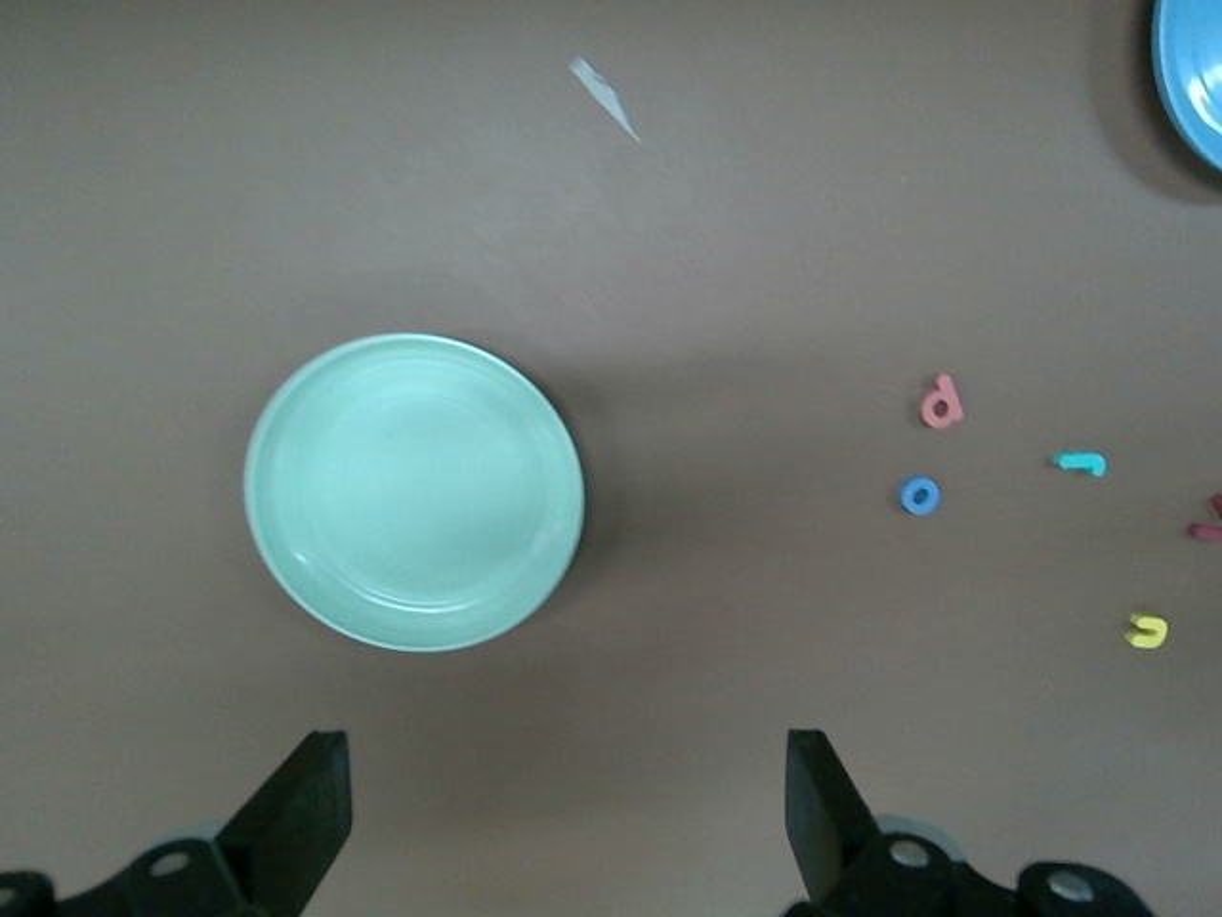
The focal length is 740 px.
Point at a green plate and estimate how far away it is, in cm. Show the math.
Location: (417, 497)
Opposite edges: (245, 492), (583, 492)
Apparent span = 583 − 245 = 338 px
Actual span ≈ 20.0 cm
Distance from the camera = focal length × actual span / apparent span = 740 × 20.0 / 338 = 43.8 cm
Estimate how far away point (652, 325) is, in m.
0.455
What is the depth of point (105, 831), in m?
0.507
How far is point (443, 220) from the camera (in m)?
0.432
